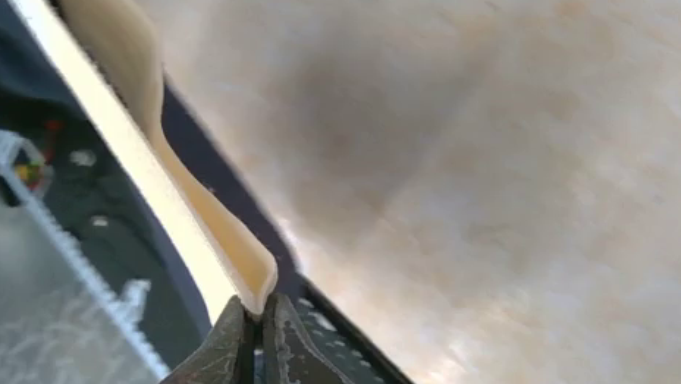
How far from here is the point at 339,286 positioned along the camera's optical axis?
39.2 centimetres

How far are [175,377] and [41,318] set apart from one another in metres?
0.493

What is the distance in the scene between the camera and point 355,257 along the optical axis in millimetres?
388

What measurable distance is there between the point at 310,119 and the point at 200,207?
27.1cm

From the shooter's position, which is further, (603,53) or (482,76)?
(482,76)

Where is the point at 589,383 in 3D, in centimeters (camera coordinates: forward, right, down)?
(32.4, 12.3, 9.6)

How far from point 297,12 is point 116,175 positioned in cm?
18.8

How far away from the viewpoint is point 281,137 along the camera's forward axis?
0.419 meters

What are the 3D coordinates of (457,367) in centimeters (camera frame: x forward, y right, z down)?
(35.5, 6.4, 9.7)

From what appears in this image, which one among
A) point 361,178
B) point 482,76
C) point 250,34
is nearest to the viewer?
point 482,76

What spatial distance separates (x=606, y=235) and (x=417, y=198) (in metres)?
0.100

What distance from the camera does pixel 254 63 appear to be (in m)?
0.432

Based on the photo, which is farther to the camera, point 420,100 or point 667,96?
point 420,100

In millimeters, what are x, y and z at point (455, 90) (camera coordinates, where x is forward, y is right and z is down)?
(365, 63, -57)

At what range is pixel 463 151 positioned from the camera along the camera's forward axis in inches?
14.21

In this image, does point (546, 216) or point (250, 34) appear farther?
point (250, 34)

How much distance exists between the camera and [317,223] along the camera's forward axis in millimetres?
402

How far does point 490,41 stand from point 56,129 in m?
0.355

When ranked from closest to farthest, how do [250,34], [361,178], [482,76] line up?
1. [482,76]
2. [361,178]
3. [250,34]

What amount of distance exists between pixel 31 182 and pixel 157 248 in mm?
165

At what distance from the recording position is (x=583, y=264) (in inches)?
12.94

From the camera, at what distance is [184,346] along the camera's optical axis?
0.440 metres

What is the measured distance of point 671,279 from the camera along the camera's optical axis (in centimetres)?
31.1
